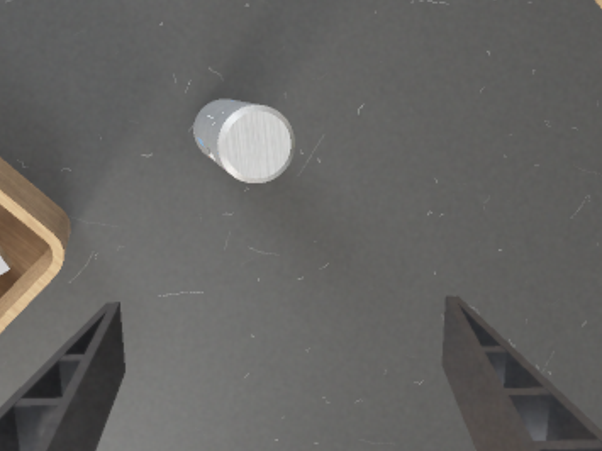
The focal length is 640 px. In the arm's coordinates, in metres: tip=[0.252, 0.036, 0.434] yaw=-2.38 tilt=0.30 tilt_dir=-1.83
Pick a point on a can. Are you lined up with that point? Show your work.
Can: at (245, 139)
Going straight down, the gripper lands at: (153, 142)
Gap right in the picture ≈ 0.051 m
Gap up in the picture ≈ 0.013 m
Picture right, in the arm's axes = (cos(yaw), sin(yaw)) = (cos(-2.38), sin(-2.38)) = (-0.724, -0.690)
Picture up, in the arm's axes = (-sin(yaw), cos(yaw)) = (0.690, -0.724)
Move = gap right × picture right + gap up × picture up = 0.051 × (-0.724, -0.690) + 0.013 × (0.690, -0.724) = (-0.028, -0.045) m
New position = tip + move = (0.252, 0.036) + (-0.028, -0.045) = (0.224, -0.009) m
Length of the move = √((-0.028)² + (-0.045)²) = 0.053 m
Lined up (within 0.02 m)? 0.053 ≥ 0.02, so no
